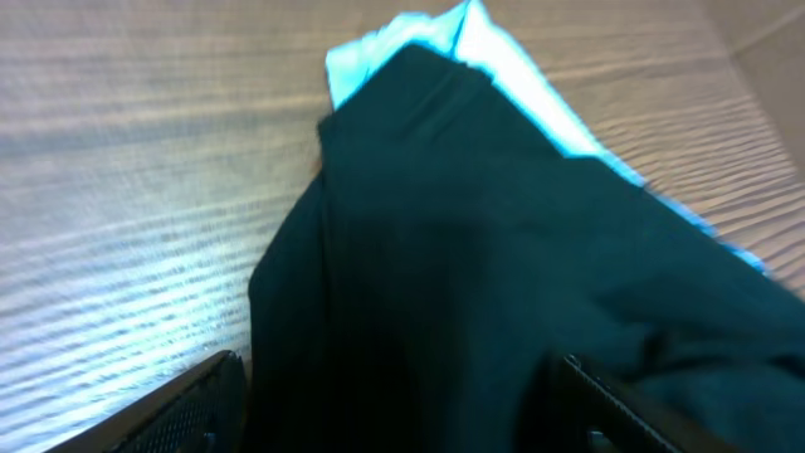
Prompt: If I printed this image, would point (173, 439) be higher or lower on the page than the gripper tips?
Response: Lower

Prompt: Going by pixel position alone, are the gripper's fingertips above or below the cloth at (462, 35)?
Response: Below

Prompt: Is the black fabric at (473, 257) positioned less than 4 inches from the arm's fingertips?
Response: Yes

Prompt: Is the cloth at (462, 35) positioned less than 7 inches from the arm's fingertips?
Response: Yes

